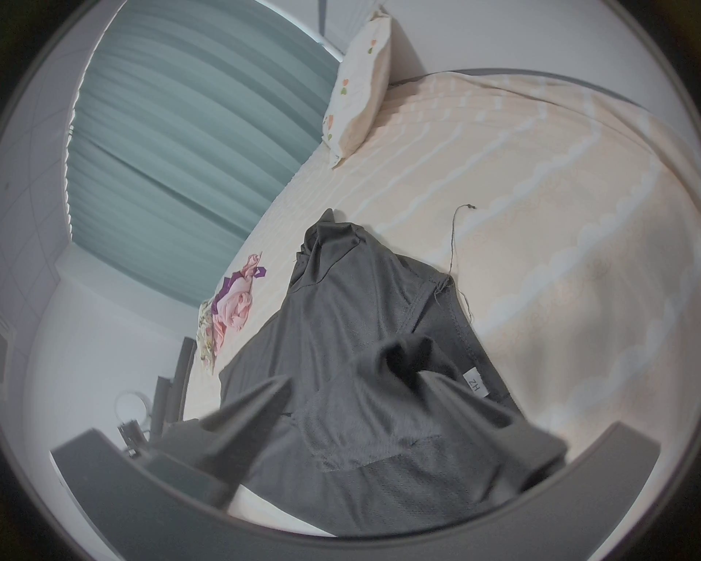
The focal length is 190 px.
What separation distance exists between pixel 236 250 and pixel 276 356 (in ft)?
5.99

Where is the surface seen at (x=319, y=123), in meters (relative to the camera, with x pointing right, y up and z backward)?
(-0.216, 1.134, -1.117)

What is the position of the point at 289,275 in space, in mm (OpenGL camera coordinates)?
(-124, 10, -379)

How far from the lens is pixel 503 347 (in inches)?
3.76

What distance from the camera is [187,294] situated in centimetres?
206.5

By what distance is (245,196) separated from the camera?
1394 mm

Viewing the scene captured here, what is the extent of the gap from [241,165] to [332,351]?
162.0 centimetres

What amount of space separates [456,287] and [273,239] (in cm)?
61.5

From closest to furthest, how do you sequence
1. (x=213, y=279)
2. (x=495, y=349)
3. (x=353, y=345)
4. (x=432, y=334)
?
(x=495, y=349)
(x=432, y=334)
(x=353, y=345)
(x=213, y=279)

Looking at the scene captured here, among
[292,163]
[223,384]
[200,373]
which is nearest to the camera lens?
[223,384]

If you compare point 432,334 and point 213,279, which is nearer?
point 432,334

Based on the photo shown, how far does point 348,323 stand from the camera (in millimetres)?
194

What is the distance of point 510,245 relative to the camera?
11.5 cm

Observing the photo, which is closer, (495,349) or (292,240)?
(495,349)

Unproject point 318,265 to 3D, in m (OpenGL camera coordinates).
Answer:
(-0.046, 0.023, -0.282)

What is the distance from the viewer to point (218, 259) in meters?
1.77

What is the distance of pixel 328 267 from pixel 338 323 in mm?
85

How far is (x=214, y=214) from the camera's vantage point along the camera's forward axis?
144.5cm

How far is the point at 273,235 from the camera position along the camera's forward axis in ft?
2.17

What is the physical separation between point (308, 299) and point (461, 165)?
260 mm

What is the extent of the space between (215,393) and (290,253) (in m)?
0.53

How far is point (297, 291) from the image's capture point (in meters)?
0.29

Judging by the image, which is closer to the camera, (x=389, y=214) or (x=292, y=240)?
(x=389, y=214)
